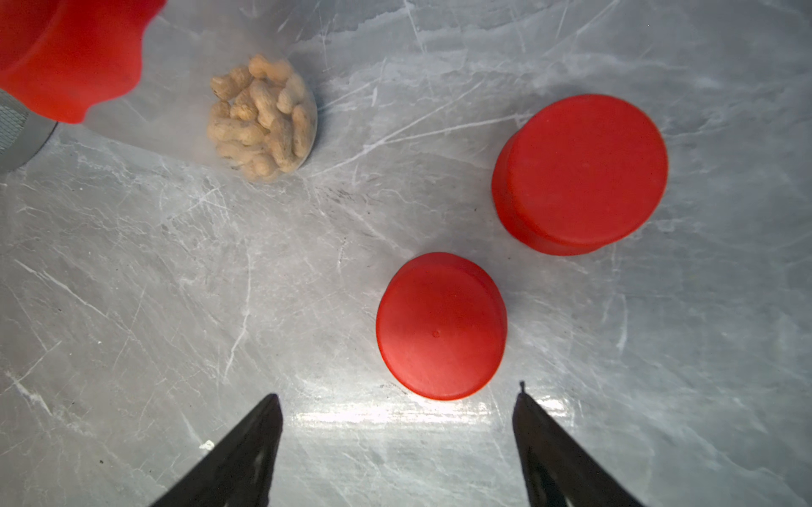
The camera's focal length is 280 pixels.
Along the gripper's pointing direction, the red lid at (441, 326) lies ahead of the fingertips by 4.7 cm.
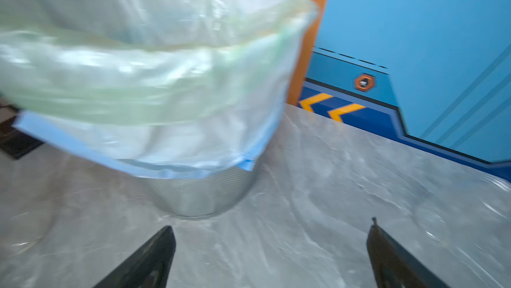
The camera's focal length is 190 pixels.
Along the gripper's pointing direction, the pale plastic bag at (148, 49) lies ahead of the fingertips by 4.1 cm.
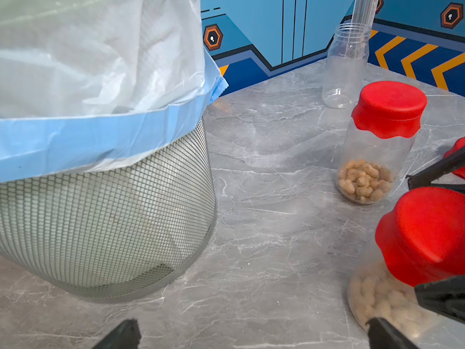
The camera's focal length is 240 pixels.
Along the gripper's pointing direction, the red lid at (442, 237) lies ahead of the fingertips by 5.9 cm.
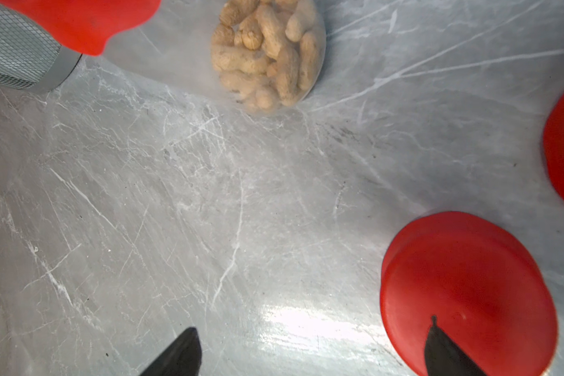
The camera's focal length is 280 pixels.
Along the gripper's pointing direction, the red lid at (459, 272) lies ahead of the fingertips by 2.3 cm.
